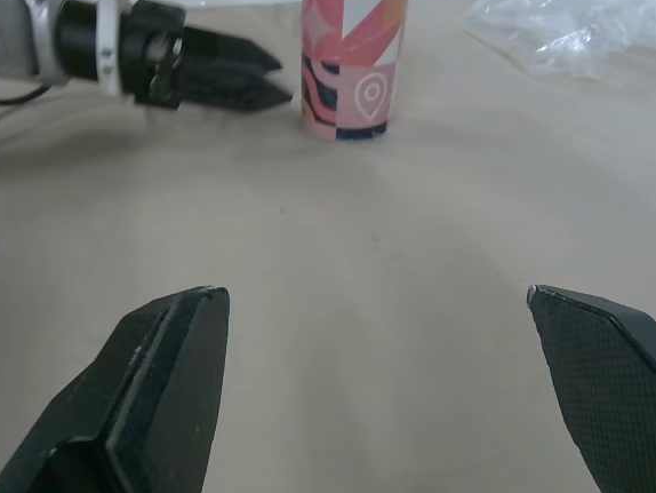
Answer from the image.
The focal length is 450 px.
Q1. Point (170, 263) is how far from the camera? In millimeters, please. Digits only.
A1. 206

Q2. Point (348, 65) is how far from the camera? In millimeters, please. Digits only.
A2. 280

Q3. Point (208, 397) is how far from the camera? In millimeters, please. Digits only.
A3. 79

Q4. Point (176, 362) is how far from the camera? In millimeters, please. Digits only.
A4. 66

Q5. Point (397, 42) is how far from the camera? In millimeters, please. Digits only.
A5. 286

